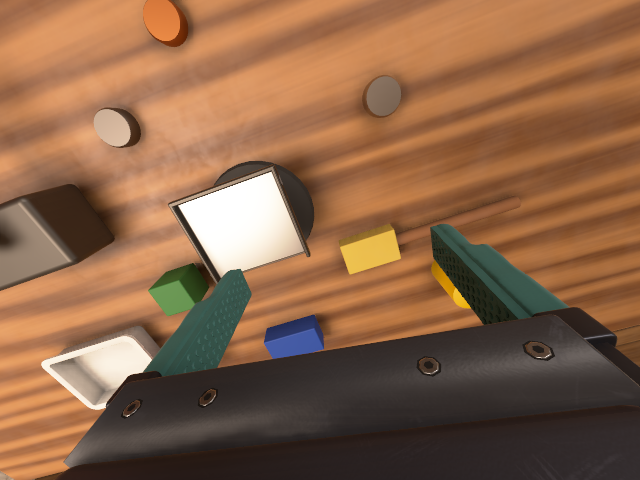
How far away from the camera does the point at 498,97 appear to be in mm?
317

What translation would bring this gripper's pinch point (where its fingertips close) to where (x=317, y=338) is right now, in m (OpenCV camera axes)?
(-0.012, 0.148, 0.272)

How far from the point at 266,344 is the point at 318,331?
0.088 meters

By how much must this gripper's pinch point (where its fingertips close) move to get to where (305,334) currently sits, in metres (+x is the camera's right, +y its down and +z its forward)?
(-0.032, 0.140, 0.268)

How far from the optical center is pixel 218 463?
4.6 centimetres

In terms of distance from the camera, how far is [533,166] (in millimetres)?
354

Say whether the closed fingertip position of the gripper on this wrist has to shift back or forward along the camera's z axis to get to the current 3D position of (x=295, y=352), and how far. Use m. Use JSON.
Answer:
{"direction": "forward", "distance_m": 0.284}

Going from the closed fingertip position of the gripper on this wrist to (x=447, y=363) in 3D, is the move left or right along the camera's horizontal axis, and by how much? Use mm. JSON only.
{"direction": "right", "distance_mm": 18}

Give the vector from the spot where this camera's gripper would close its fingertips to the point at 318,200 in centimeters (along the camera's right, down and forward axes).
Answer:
(-1.0, -6.9, 21.1)

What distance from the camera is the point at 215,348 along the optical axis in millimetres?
115

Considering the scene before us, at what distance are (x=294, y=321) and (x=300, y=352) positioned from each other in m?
0.051

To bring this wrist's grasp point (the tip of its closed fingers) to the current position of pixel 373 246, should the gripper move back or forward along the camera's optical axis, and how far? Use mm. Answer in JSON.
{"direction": "forward", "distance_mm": 216}

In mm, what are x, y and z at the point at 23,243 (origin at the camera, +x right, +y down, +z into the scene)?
(-339, 4, 295)

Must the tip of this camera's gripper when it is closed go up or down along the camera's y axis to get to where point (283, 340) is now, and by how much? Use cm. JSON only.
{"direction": "down", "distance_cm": 15.1}

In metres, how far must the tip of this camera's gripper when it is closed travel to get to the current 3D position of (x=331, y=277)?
0.270

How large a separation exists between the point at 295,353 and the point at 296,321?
0.172 ft

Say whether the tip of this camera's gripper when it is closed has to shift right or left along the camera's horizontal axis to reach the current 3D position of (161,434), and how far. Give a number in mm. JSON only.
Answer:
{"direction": "left", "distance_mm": 42}

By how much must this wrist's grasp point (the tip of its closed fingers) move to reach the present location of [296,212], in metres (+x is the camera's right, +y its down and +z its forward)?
(-0.040, -0.051, 0.199)

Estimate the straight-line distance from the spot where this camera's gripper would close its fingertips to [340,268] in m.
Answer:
0.262

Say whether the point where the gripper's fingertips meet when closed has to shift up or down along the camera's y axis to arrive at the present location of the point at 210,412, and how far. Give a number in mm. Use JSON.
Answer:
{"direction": "down", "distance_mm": 24}
